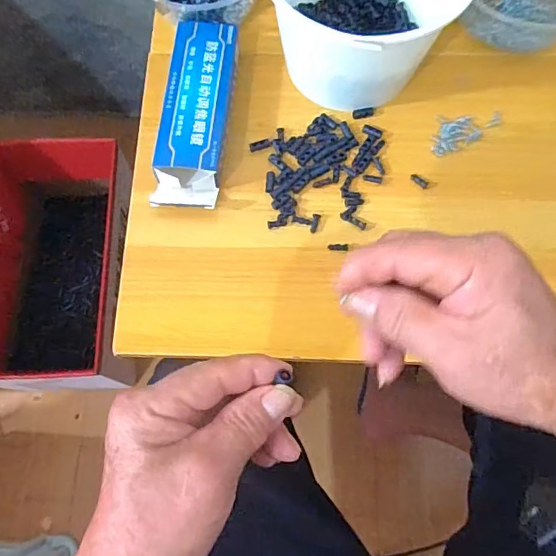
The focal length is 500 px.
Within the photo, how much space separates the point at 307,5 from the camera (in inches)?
19.05

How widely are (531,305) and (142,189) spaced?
1.113 feet

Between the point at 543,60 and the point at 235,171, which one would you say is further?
the point at 543,60

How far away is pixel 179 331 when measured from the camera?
41.4cm

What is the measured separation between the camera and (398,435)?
847 millimetres

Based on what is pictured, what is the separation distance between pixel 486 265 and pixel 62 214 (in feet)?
2.683

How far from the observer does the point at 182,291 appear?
417 mm

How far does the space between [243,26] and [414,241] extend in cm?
36.6

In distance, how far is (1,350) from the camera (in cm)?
81.9

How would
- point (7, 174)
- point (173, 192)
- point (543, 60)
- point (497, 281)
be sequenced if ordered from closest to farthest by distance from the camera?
point (497, 281), point (173, 192), point (543, 60), point (7, 174)

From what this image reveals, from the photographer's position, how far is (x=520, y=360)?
0.708ft

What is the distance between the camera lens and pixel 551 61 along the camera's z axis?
49.9 cm

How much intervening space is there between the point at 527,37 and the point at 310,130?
215 millimetres

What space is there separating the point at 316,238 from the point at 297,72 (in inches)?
6.08

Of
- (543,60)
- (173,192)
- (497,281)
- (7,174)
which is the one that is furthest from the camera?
(7,174)

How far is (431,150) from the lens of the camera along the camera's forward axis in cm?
45.1

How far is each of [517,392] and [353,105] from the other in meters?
0.321

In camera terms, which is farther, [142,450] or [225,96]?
[225,96]

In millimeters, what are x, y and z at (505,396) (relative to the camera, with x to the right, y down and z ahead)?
(98, 51, 221)

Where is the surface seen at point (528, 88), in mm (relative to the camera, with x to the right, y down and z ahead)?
(239, -181, 487)

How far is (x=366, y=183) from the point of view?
445 millimetres

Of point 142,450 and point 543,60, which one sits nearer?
point 142,450

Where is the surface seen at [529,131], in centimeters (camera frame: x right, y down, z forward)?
(22.7, -13.3, 46.3)
